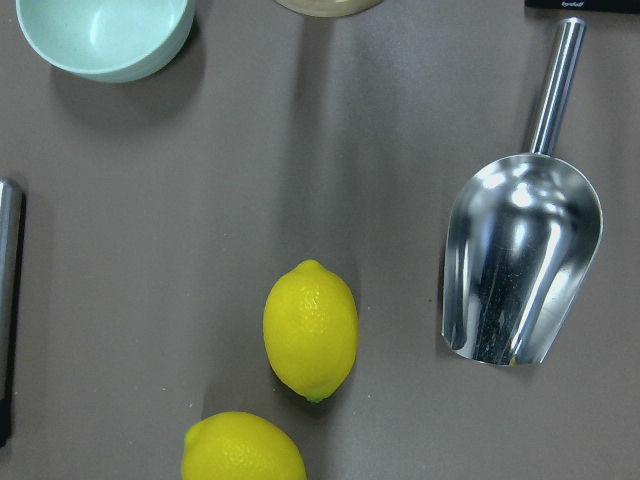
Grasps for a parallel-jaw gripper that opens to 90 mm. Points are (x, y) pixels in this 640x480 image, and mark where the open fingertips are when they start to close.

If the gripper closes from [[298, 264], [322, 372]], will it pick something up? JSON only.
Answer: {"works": false, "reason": "too_narrow"}

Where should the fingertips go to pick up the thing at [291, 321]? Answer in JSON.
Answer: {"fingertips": [[251, 331], [373, 326]]}

